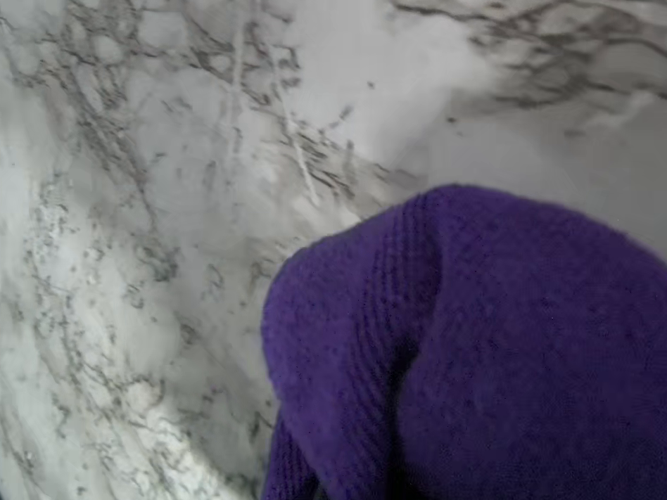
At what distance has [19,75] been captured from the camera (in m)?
0.26

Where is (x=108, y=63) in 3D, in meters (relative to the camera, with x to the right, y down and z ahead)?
(-0.094, -0.074, 0.199)

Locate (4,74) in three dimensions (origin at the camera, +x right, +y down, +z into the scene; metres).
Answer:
(-0.185, -0.095, 0.275)

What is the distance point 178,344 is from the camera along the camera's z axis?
7.24 inches

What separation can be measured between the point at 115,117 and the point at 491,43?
16.2 cm

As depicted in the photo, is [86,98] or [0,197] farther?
[0,197]

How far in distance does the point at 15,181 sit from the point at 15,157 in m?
0.01

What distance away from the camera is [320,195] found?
0.13 metres

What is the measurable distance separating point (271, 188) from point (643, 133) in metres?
0.10

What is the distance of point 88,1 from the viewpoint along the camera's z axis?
0.20 meters

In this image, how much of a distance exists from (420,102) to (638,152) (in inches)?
1.84

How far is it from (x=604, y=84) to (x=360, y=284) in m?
0.06

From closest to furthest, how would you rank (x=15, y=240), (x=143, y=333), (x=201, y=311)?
(x=201, y=311), (x=143, y=333), (x=15, y=240)

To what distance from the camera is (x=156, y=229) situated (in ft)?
0.61

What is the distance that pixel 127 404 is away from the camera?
214 mm

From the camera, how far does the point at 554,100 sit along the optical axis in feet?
0.29

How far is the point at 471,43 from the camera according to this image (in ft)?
0.32

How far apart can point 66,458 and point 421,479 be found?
0.773ft

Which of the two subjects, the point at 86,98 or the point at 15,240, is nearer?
the point at 86,98

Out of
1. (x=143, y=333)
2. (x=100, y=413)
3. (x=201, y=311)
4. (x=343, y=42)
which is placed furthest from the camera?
(x=100, y=413)

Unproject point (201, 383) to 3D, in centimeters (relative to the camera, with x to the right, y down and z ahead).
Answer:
(-4.6, 4.3, 17.7)

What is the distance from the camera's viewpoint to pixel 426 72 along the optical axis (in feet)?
0.34

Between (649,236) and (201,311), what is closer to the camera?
(649,236)
